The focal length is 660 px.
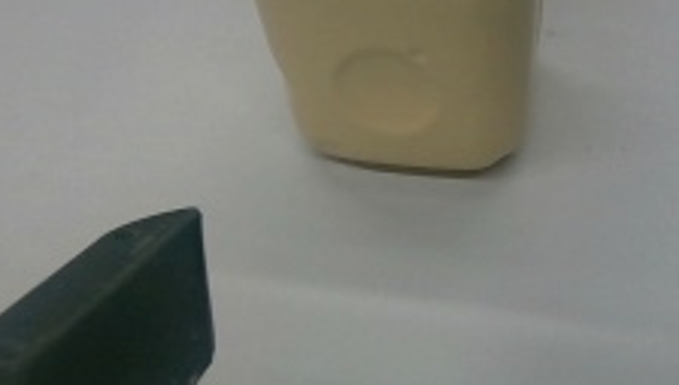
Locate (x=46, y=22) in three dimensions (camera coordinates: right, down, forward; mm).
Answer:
(-131, -78, 326)

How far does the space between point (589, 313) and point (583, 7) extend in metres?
0.15

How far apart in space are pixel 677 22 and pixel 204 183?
202 mm

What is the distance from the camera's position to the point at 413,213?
21.9 cm

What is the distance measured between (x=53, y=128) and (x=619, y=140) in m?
0.21

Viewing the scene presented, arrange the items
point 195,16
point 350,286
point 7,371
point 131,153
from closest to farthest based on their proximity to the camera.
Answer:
point 7,371 < point 350,286 < point 131,153 < point 195,16

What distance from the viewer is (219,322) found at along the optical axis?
0.20m

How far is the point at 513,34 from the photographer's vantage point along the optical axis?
0.18m

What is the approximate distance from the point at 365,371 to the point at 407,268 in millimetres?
36

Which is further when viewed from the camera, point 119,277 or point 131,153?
point 131,153

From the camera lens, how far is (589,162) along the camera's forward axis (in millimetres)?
220

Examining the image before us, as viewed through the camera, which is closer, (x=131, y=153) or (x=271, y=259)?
(x=271, y=259)

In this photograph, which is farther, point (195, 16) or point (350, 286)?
point (195, 16)

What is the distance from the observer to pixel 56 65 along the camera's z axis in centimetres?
30.2

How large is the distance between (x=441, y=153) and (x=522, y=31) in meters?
0.05

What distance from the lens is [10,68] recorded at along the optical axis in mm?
306

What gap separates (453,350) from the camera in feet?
0.61

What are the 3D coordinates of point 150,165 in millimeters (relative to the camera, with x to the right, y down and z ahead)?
(-67, -10, 254)

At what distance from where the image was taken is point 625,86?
241 millimetres

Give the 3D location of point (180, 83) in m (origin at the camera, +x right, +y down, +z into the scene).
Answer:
(-0.063, -0.044, 0.282)

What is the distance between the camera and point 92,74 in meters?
0.29

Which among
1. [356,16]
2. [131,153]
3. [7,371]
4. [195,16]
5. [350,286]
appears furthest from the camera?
[195,16]

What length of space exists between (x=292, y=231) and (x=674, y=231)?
0.12 metres
